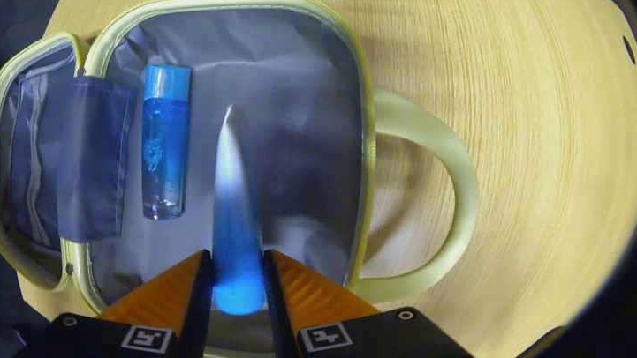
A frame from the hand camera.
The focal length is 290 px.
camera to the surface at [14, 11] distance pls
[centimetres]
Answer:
20.4 cm
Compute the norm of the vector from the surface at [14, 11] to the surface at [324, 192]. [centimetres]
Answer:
68.7 cm
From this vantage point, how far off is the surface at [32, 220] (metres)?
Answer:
0.197 m
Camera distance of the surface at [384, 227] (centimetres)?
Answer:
23.6 cm
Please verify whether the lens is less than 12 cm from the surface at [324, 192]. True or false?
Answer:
false
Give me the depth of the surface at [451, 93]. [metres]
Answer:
0.225 m
